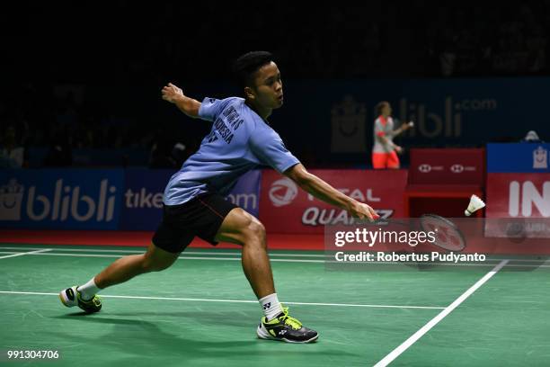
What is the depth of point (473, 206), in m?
6.242
